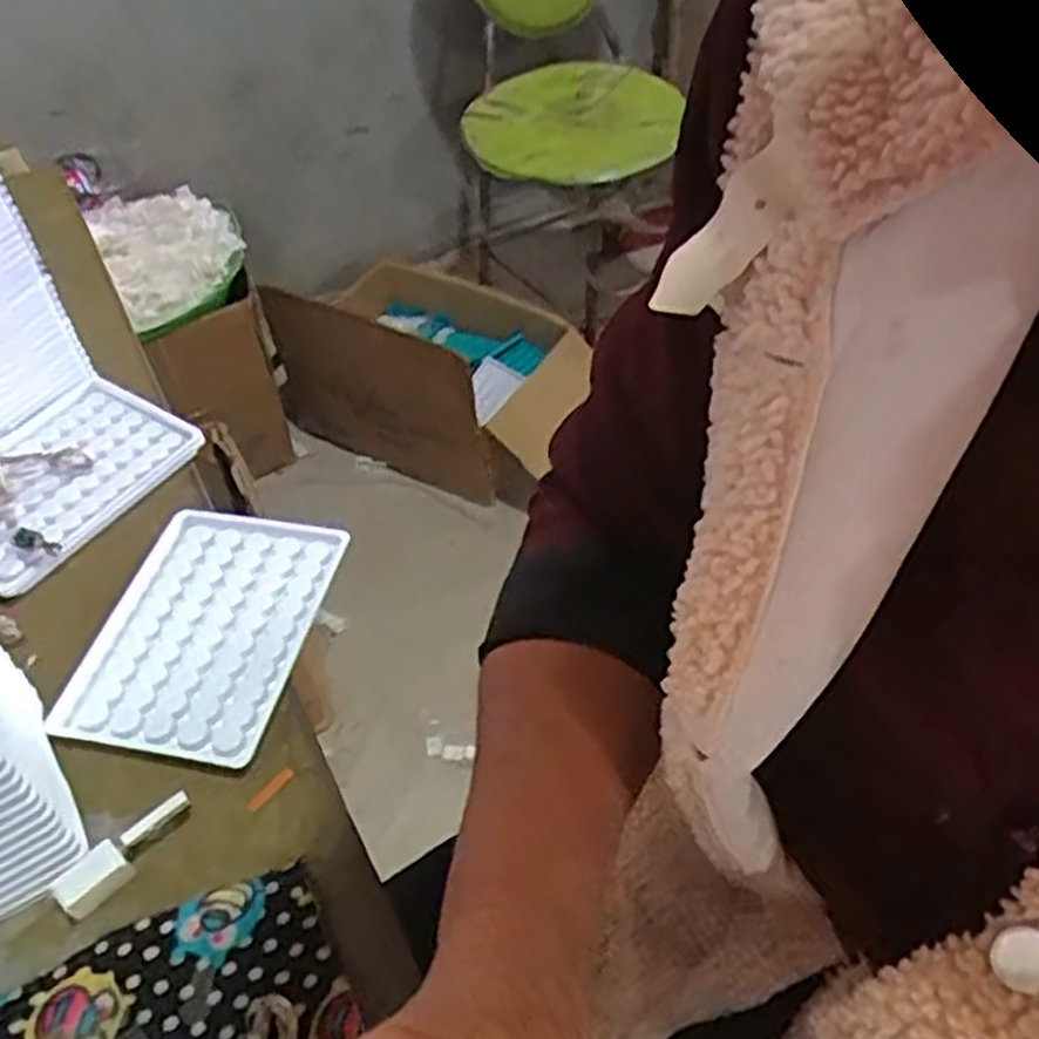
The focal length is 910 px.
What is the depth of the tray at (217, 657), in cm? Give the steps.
Opposite edges: (48, 733), (349, 536)
Actual size: about 16.9 cm
Size in the image = sqrt((349 - 48)^2 + (733 - 536)^2) = 360 px
Distance from the camera = focal length * actual size / size in the image = 910 * 16.9 / 360 = 42.7 cm
